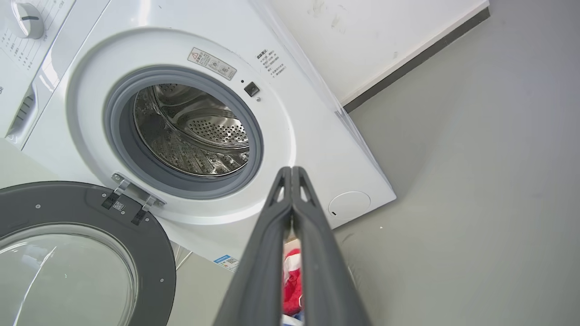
The door at column 86, row 217 is at a depth of 46.7 centimetres.
Point column 432, row 73 sits 87.7 centimetres from the camera.
The real-world distance between the door at column 86, row 217 and point column 78, row 203 is approximately 3.4 centimetres.
Point column 109, row 192 sits 52.0 centimetres from the camera.
